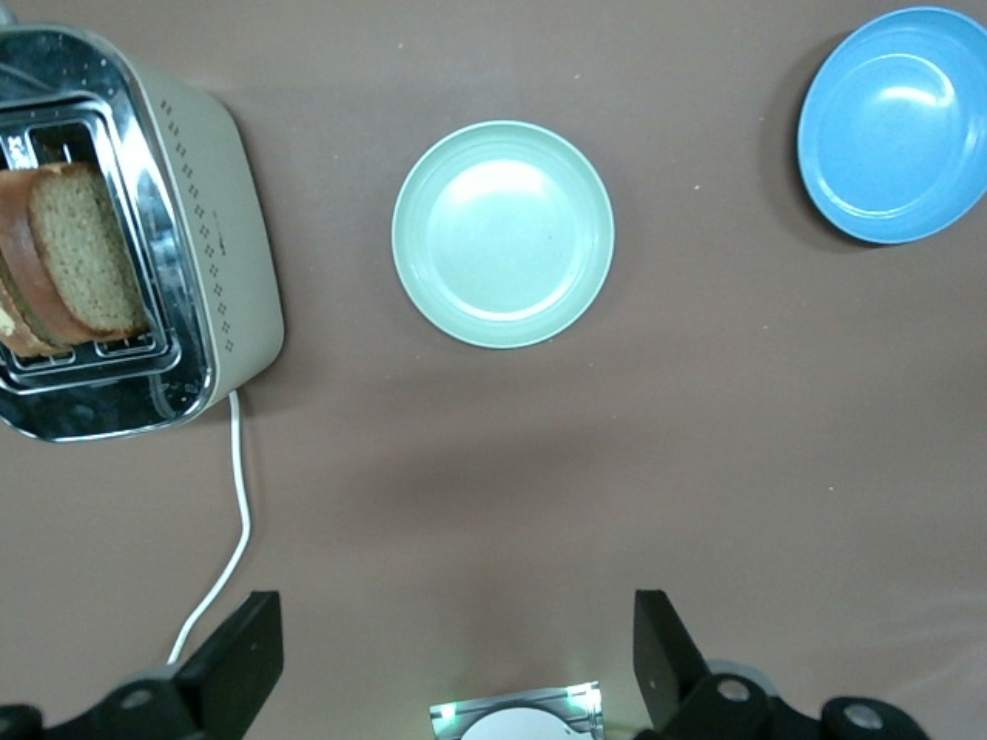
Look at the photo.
**Question:** Would a leftward sideways sweep of the gripper, in the camera's view, be the direction that could clip the toaster?
Options: yes | no
**Answer:** yes

**Question:** Seen through the back of a slide of this image, which side holds the toaster, left or right?
Options: left | right
**Answer:** right

